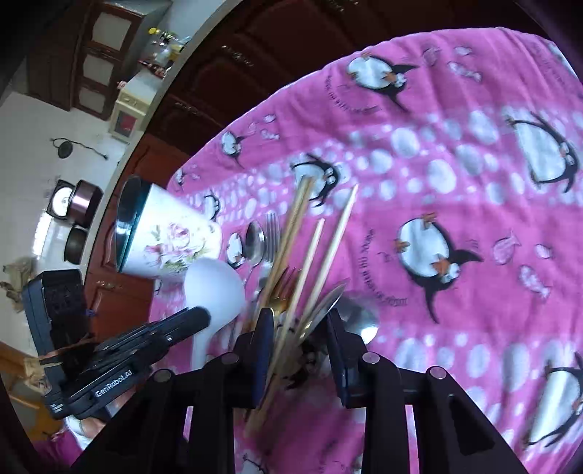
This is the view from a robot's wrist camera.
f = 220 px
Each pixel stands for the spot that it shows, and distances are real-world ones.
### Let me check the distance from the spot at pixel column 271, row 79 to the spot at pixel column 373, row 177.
Estimated: 83.4 centimetres.

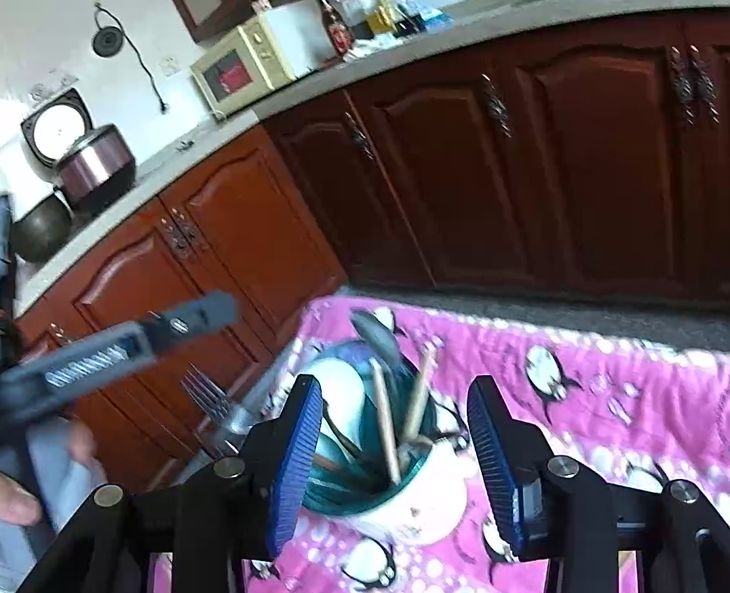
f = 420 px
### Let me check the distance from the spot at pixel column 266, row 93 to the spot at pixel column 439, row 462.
Estimated: 146.5 centimetres.

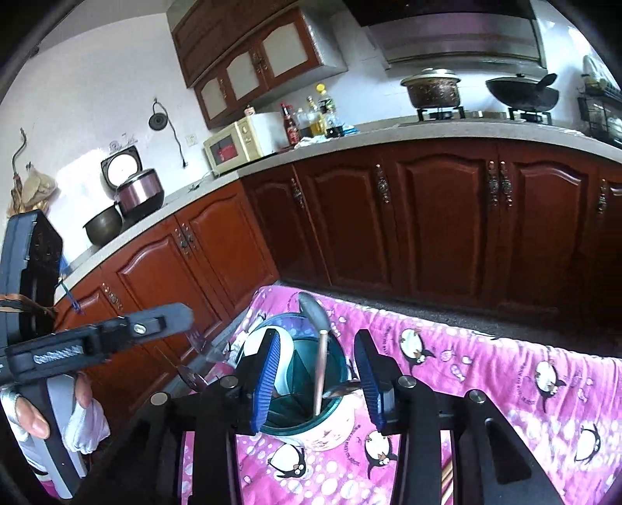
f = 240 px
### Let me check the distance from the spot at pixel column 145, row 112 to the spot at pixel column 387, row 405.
Estimated: 191.2 centimetres.

